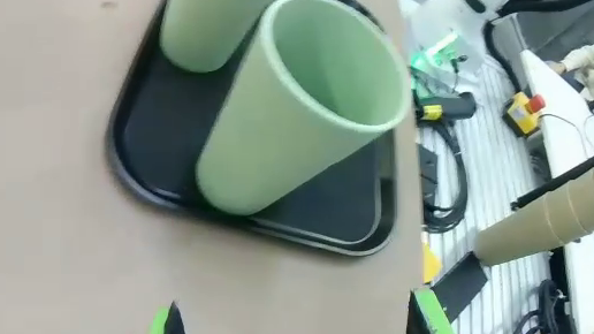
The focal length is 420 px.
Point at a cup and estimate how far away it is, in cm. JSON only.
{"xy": [258, 149], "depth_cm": 22.1}
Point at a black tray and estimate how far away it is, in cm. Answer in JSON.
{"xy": [340, 212], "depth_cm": 36.3}
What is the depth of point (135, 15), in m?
0.352
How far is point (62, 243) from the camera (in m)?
0.248
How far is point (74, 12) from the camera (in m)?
0.321
